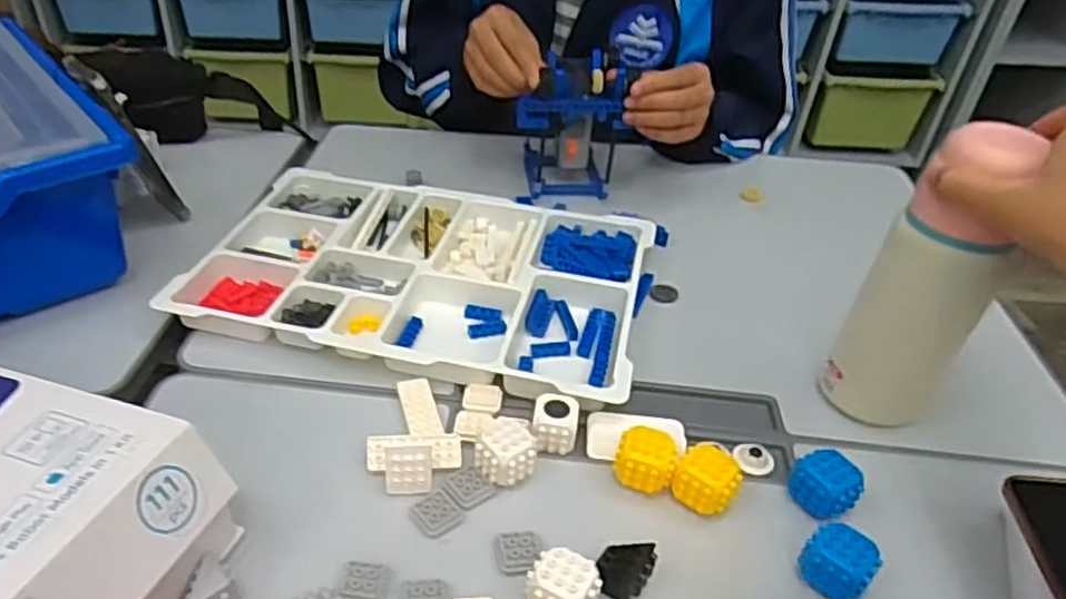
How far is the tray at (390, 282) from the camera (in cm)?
67.0
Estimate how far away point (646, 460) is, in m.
0.48
